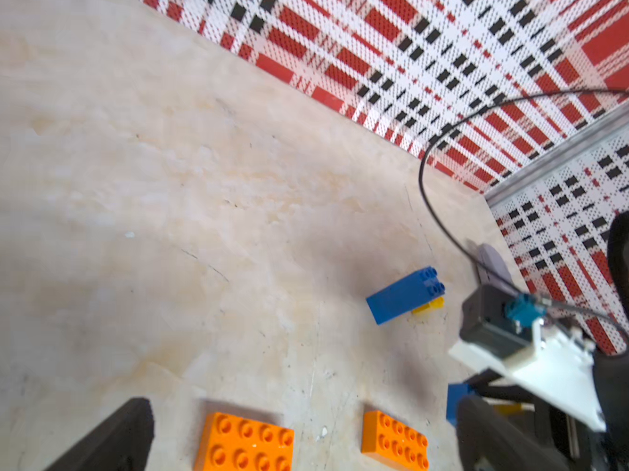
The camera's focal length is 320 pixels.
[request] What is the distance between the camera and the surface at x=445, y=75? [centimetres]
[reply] 59.9 centimetres.
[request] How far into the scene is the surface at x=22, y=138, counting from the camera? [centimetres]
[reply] 23.0 centimetres.
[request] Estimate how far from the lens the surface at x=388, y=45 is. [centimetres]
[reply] 53.4 centimetres.
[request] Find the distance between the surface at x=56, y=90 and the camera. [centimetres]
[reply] 26.4 centimetres.
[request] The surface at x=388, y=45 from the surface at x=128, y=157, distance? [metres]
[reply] 0.450 metres.
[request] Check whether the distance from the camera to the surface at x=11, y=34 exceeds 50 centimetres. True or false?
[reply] False.
